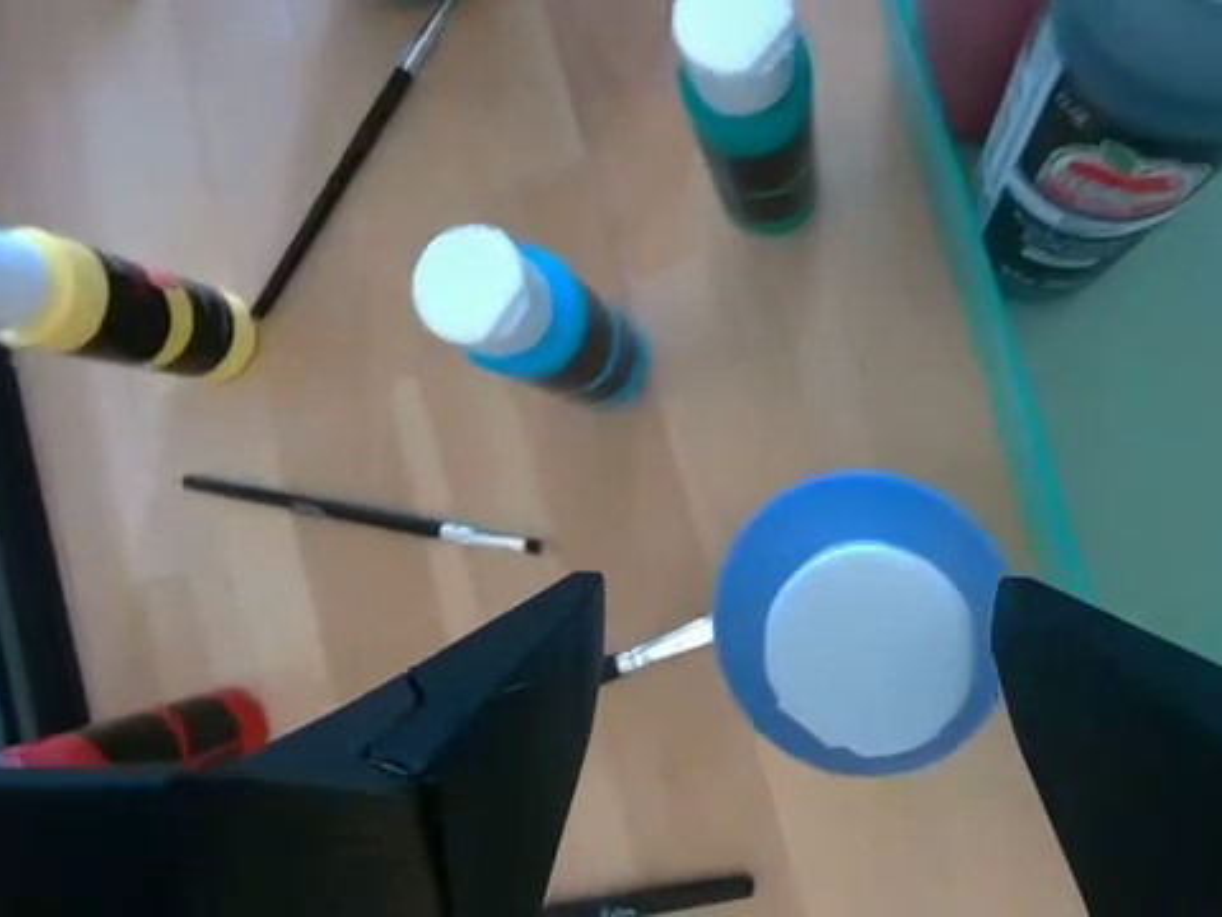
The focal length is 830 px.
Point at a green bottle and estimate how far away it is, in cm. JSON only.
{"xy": [739, 39], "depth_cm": 17.7}
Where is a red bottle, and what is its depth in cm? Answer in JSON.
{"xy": [958, 62], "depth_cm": 22.3}
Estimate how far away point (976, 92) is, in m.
0.229
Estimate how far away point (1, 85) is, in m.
0.323
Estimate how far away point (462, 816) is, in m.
0.064
